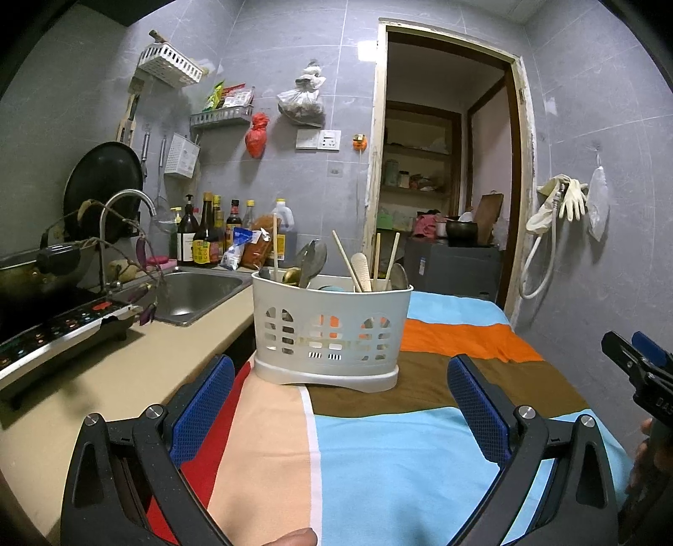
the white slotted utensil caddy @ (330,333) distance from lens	275 mm.
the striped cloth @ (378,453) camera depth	187 mm.
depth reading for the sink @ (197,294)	775 mm.
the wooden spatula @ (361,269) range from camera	325 mm.
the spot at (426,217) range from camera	1924 mm.
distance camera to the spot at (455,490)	140 mm.
